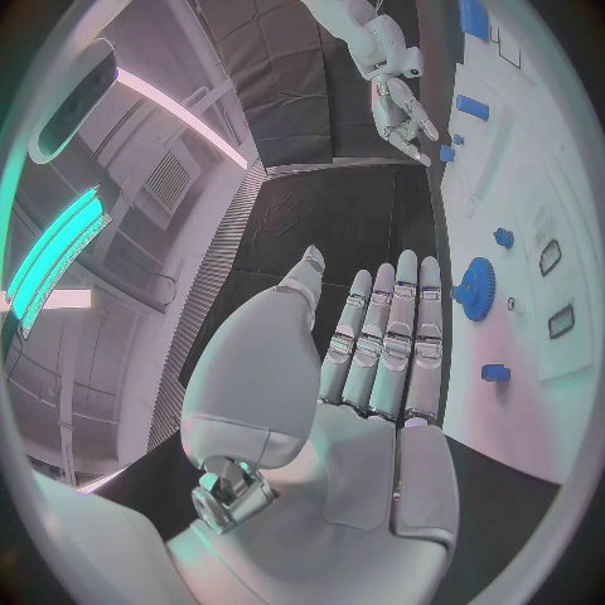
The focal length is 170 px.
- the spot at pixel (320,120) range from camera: 84.4 cm
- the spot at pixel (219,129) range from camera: 178.8 cm
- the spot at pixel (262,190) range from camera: 136.8 cm
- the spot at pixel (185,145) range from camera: 151.1 cm
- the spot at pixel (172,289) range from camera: 152.6 cm
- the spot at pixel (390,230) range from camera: 79.2 cm
